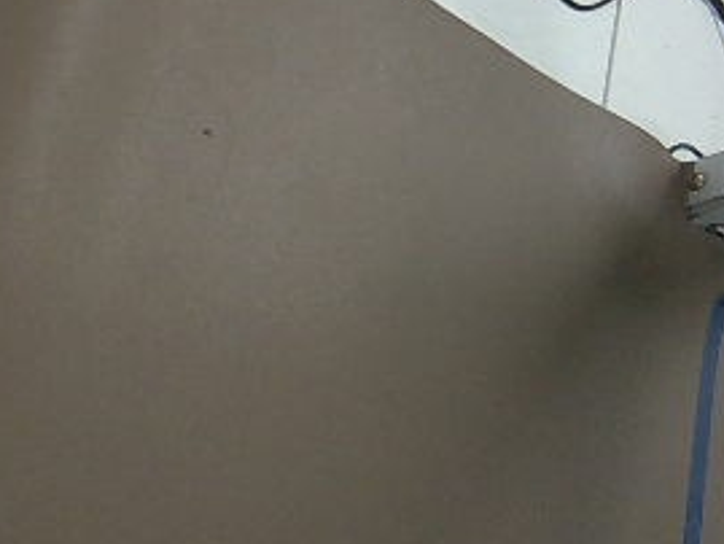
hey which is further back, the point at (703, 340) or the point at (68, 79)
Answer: the point at (703, 340)
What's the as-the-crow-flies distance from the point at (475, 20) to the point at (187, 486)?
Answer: 38.8 centimetres
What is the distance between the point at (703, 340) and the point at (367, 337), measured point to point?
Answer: 19.7 centimetres
